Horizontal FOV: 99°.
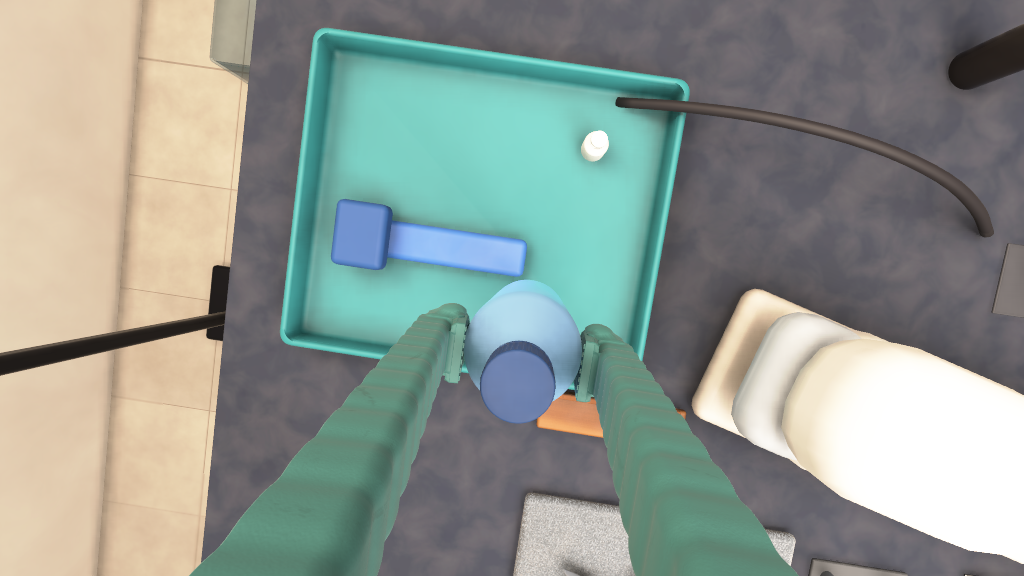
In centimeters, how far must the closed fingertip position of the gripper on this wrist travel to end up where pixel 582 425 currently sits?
28.6

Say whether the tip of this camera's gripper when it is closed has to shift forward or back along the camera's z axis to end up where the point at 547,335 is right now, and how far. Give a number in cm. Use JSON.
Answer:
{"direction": "back", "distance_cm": 6.2}

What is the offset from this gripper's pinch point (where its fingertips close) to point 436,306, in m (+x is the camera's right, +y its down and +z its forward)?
(-0.100, -0.019, 0.243)

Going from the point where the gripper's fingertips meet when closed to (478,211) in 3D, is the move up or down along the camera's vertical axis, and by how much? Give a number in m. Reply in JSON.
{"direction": "up", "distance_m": 0.135}

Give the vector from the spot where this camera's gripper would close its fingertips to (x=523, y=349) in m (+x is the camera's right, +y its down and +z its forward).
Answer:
(-0.001, -0.015, -0.104)

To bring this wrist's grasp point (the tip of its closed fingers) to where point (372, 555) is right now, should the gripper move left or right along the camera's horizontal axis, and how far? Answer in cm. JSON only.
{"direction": "left", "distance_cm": 3.7}

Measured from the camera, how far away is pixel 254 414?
0.56 m

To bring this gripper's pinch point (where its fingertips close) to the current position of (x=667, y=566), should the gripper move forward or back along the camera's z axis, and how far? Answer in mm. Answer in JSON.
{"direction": "back", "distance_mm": 205}

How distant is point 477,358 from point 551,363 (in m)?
0.05

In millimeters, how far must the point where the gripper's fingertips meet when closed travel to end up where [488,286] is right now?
246

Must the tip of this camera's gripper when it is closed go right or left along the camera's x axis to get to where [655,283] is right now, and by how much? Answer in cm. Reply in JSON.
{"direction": "right", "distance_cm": 15.5}

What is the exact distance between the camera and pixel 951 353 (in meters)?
0.54

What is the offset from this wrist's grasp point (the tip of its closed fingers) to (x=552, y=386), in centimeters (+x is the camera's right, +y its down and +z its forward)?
(1.1, 0.1, -10.5)

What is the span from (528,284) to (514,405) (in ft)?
0.51

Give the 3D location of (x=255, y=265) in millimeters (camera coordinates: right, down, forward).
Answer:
(-321, -28, 551)

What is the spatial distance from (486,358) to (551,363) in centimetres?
4.1

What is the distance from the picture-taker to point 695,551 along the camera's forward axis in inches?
3.42

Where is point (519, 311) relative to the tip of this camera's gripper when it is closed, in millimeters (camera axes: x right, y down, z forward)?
(-2, -29, -51)

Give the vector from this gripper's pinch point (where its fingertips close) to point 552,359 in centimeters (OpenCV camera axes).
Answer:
(1.5, -0.5, -6.9)

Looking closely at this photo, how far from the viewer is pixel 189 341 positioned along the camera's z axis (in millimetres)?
1304
